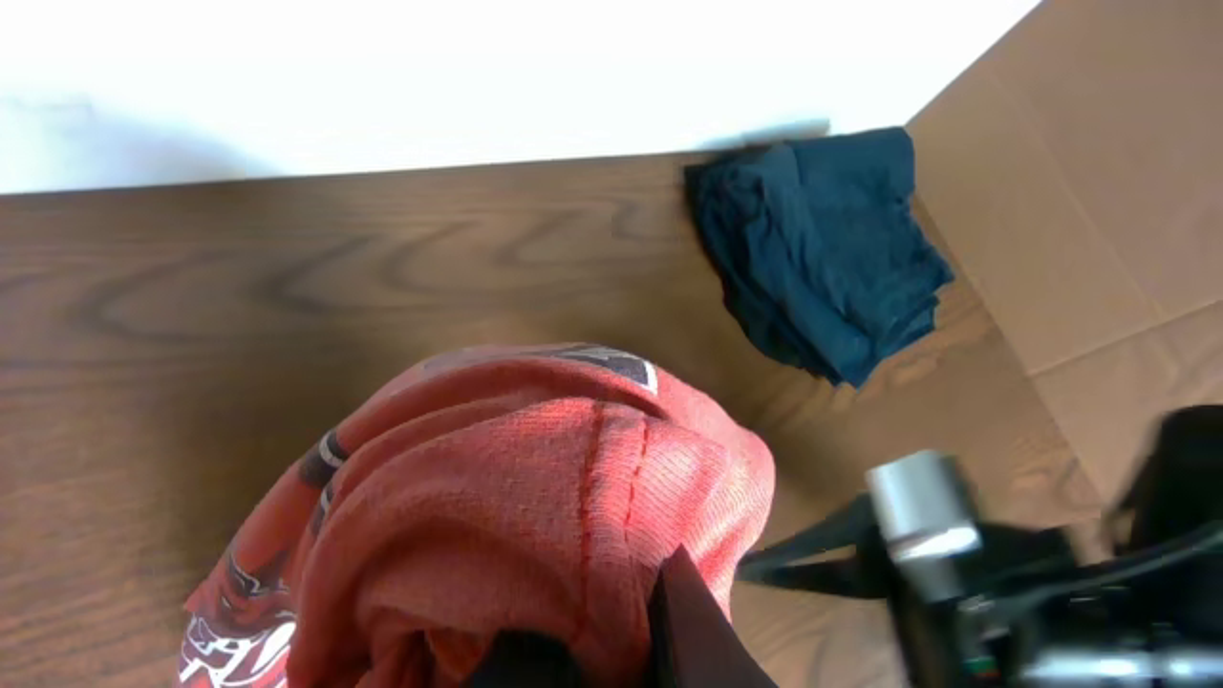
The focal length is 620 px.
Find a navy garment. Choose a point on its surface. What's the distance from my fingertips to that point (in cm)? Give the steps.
Where the fingertips would meet: at (610, 564), depth ≈ 9.5 cm
Navy garment: at (834, 270), depth ≈ 61.3 cm
Forward = object depth - fingertip depth = 61.3 - 9.5 = 51.8 cm
Right of the fingertips ≈ 21.6 cm
Down from the fingertips ≈ -10.7 cm
Total distance = sqrt(forward^2 + right^2 + down^2) = sqrt(51.8^2 + 21.6^2 + (-10.7)^2) = 57.1 cm
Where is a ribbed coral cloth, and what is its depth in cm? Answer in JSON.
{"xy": [490, 505], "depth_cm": 7.3}
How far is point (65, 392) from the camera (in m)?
0.395
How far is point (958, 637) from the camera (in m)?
0.234
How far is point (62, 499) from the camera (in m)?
0.373
